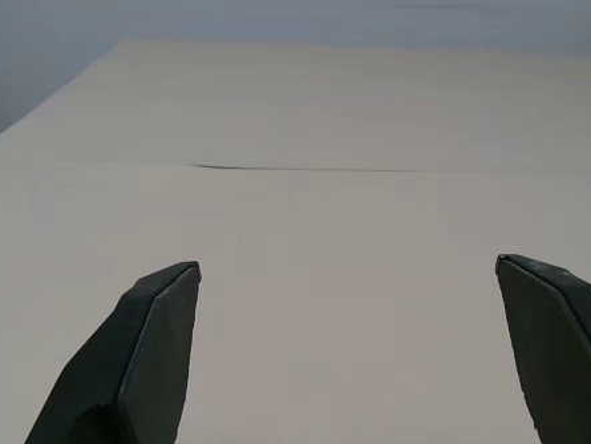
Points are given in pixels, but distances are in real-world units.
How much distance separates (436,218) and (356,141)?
15.6cm

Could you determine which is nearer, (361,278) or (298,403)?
(298,403)

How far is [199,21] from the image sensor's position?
3.059ft

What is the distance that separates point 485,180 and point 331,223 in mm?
159

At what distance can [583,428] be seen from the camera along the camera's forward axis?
81mm

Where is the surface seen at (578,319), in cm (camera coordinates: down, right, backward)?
(1.7, 4.9, -8.9)

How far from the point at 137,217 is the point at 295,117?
254mm

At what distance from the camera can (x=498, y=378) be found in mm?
237

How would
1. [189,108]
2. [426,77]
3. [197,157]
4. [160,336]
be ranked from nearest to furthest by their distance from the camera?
1. [160,336]
2. [197,157]
3. [189,108]
4. [426,77]

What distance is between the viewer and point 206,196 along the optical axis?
1.294ft

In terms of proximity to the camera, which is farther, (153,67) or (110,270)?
(153,67)

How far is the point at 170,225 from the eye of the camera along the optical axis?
0.353 meters

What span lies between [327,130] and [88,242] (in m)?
0.277

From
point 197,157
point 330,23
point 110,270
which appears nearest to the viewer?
point 110,270

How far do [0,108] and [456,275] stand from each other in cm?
103.7

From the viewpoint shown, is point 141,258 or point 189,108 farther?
point 189,108

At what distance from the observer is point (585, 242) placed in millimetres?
353

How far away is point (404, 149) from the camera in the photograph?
0.493 m

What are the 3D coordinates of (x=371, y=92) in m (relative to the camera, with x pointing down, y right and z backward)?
(-0.161, 0.094, -0.664)

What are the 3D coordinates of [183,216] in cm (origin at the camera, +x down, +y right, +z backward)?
(-0.4, -7.6, -36.5)

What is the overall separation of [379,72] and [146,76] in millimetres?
317

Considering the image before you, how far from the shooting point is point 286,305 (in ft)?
0.920

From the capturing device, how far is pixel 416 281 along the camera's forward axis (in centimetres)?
30.6
